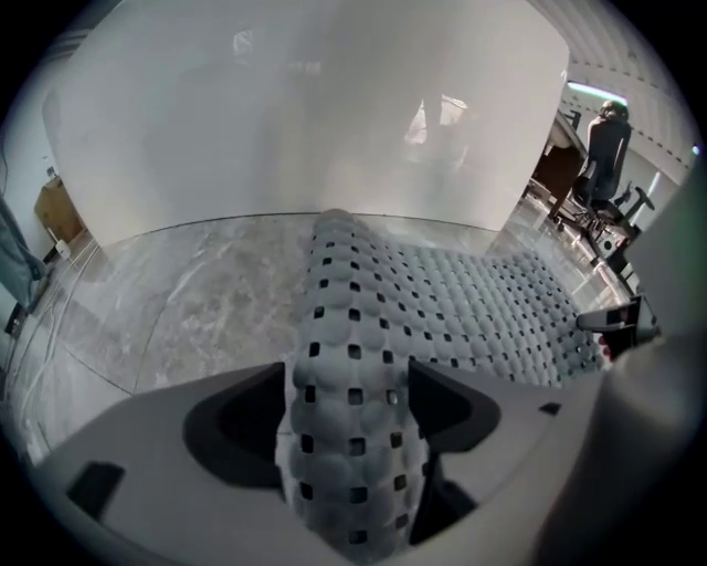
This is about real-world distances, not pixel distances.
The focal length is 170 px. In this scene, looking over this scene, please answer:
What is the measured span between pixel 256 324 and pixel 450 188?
1.326 feet

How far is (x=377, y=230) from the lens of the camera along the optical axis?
0.930 feet

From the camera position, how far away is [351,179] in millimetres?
267

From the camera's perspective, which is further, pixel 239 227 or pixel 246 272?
pixel 239 227

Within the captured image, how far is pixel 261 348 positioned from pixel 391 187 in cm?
32.3

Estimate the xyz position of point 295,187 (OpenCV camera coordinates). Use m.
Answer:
(-0.101, -0.171, 0.264)

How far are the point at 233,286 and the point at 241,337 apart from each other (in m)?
0.07

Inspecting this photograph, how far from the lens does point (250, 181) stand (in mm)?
241

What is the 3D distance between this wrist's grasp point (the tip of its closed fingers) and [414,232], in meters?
0.26

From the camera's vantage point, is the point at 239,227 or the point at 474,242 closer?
the point at 239,227

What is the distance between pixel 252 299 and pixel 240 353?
6.3 centimetres

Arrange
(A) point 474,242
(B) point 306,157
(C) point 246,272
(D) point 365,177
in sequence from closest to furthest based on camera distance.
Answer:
(C) point 246,272
(B) point 306,157
(D) point 365,177
(A) point 474,242

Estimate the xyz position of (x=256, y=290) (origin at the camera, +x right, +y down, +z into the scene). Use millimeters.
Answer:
(-113, 8, 181)

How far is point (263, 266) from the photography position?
205mm

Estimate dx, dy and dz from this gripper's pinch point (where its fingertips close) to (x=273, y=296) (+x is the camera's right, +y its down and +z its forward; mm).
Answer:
(-98, -38, 69)

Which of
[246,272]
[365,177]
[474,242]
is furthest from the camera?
[474,242]

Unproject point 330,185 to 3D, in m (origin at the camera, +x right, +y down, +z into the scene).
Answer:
(-0.038, -0.175, 0.270)

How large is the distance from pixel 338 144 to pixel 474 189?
29.7 centimetres

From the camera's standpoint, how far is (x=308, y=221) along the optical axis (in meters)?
0.28

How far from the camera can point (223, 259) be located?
0.21 metres

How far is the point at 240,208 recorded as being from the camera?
0.27 metres

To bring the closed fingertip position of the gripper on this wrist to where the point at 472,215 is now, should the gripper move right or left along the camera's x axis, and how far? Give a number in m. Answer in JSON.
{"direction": "right", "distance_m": 0.279}

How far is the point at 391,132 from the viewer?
0.693 feet

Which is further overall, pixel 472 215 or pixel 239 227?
pixel 472 215

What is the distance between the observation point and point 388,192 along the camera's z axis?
0.952ft

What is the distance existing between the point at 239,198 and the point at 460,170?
431 millimetres
